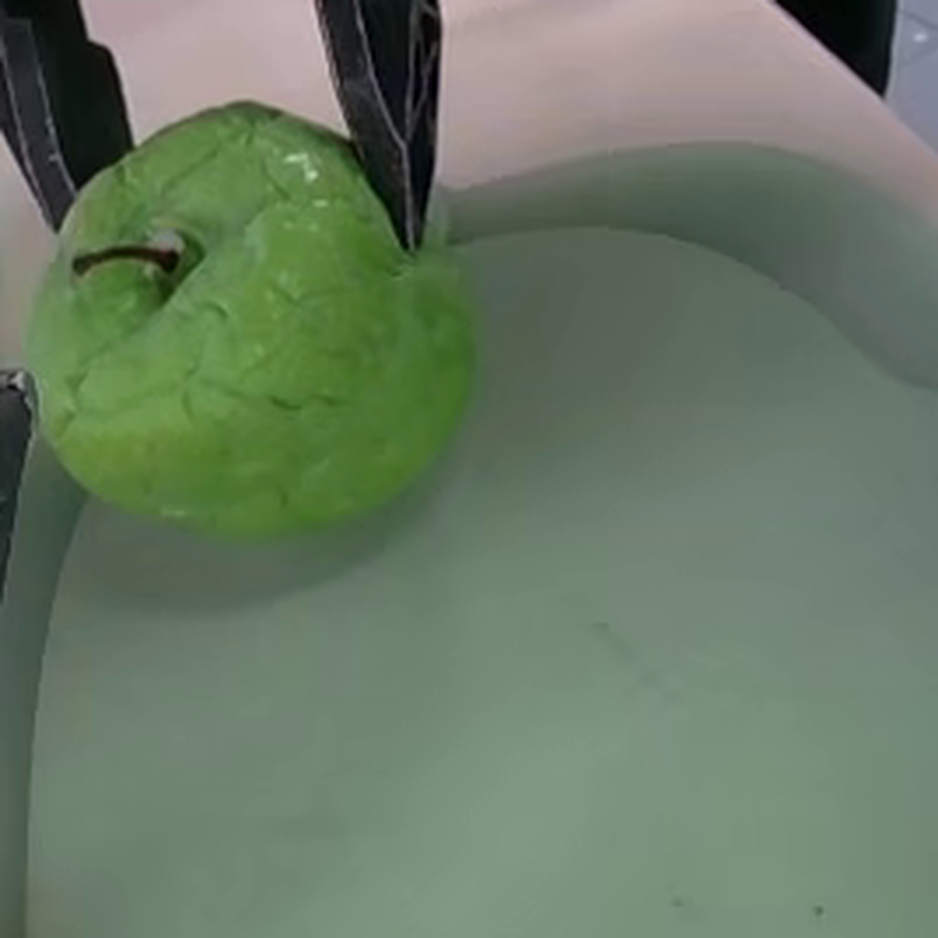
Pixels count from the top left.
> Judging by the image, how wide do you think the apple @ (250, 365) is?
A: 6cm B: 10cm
A
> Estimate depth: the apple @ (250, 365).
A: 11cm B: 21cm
B
